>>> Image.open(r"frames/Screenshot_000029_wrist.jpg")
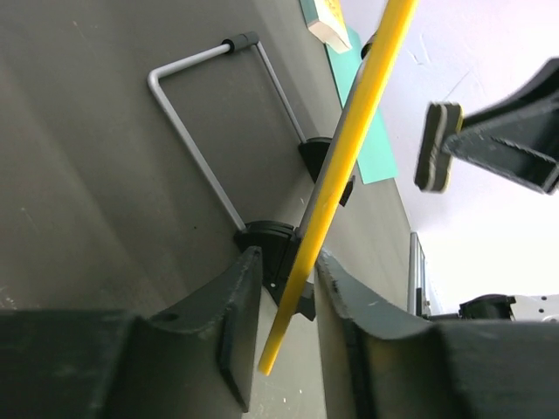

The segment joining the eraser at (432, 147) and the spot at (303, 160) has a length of 114 millimetres.
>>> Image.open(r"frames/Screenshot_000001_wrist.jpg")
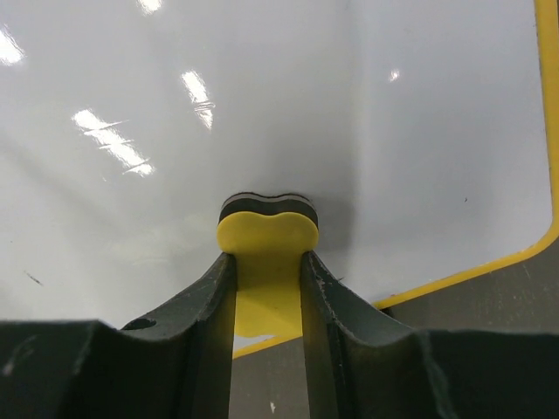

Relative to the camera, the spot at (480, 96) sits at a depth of 129 millimetres.
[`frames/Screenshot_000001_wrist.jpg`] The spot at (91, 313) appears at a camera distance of 191 millimetres.
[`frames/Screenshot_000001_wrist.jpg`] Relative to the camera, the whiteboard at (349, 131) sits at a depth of 138 millimetres.
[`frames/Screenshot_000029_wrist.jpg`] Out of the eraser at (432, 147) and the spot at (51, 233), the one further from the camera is the eraser at (432, 147).
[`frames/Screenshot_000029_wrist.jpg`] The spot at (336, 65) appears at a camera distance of 520 millimetres.
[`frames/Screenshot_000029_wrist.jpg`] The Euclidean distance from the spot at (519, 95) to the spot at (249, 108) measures 232 millimetres.
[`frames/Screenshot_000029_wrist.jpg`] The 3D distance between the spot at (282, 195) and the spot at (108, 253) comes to 157 millimetres.
